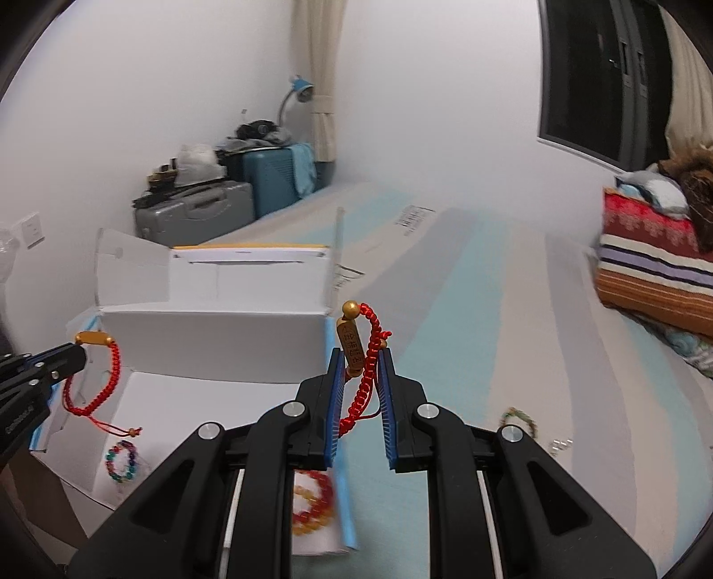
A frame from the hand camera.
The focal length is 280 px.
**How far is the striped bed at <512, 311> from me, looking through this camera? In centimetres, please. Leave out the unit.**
55.6

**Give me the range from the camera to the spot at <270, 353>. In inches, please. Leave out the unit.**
12.3

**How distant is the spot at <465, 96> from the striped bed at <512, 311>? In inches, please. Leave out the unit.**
37.8

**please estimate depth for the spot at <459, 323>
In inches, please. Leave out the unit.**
20.0

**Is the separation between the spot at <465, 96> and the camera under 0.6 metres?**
no

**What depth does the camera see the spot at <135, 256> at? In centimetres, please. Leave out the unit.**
34.3

